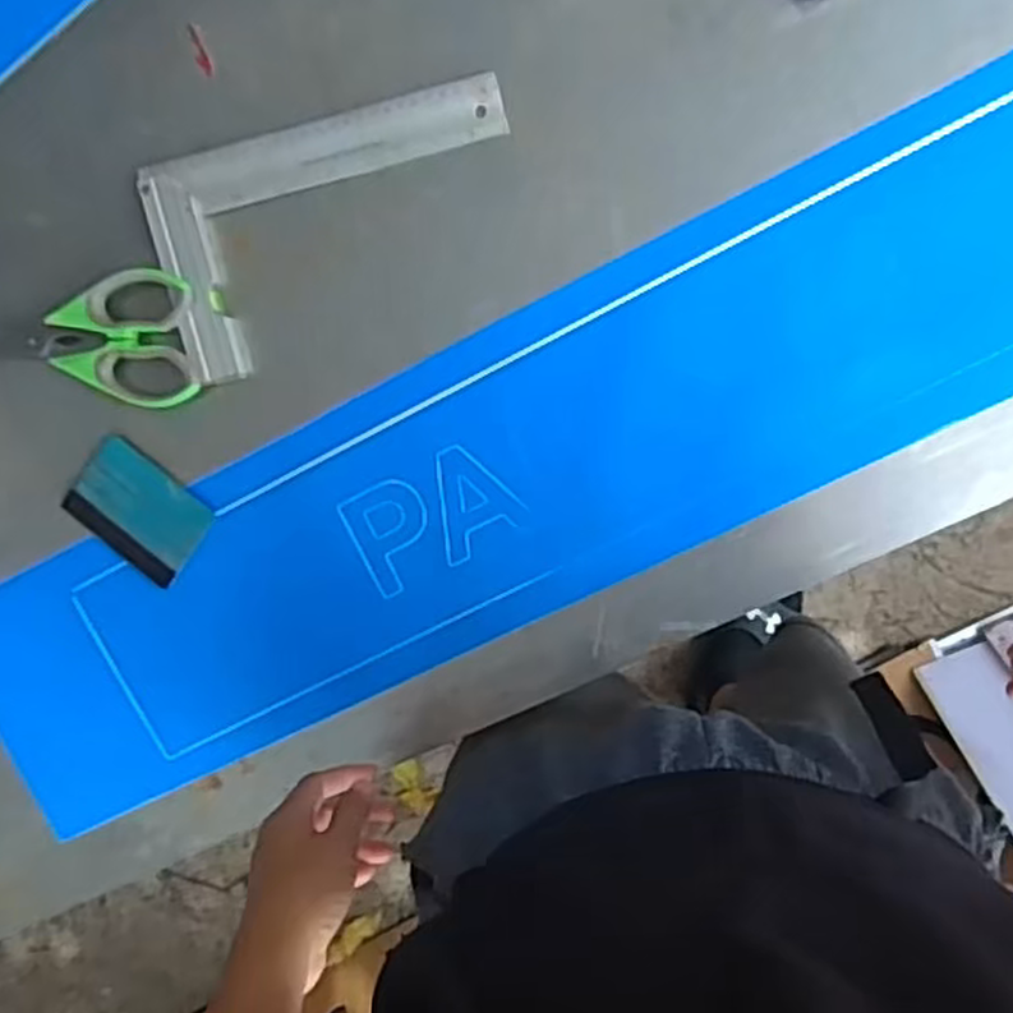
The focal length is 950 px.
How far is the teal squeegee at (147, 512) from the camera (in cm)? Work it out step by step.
Opposite edges: (83, 464), (194, 554)
Actual size ≈ 10.6 cm
Size in the image = √((194 - 83)² + (554 - 464)²) = 143 px
Depth = focal length · actual size / size in the image = 950 · 10.6 / 143 = 70.4 cm
